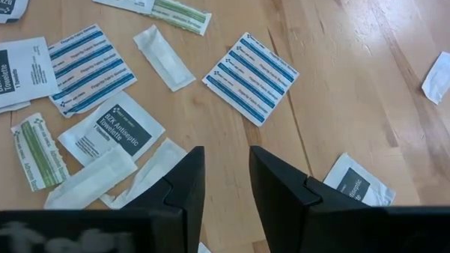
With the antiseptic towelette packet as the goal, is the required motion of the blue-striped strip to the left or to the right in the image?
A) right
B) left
B)
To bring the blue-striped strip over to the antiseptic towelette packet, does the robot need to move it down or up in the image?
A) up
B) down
B)
